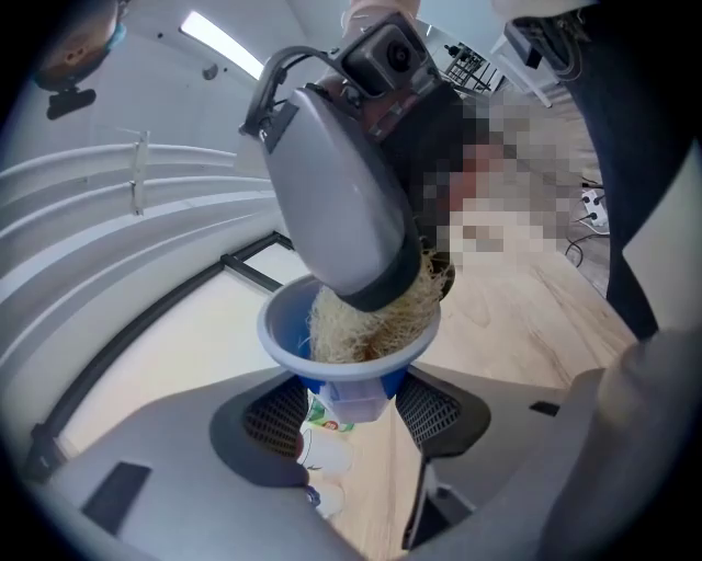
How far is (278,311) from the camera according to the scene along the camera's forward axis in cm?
7.1

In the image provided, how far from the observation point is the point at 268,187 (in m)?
1.70

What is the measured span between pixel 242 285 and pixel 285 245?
0.91 meters

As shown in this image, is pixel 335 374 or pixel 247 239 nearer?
pixel 335 374

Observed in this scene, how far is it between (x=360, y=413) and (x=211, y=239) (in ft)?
4.62

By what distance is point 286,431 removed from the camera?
63mm

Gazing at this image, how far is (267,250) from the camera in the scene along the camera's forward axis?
1.71 m

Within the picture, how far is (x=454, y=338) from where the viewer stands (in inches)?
8.11

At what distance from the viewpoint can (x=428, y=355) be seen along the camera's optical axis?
0.23m

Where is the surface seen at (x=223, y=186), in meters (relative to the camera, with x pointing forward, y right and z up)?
(1.033, -1.025, 0.780)

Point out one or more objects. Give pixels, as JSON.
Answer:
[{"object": "blue cup", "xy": [287, 339]}]

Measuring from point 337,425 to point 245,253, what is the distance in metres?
1.59

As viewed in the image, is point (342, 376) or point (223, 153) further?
point (223, 153)

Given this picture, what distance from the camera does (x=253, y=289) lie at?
4.107 ft

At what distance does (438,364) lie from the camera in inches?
8.18

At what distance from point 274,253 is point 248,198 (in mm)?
669

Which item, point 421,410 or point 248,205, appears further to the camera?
point 248,205

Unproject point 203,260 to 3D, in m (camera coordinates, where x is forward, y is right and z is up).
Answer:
(0.988, -1.087, 0.169)
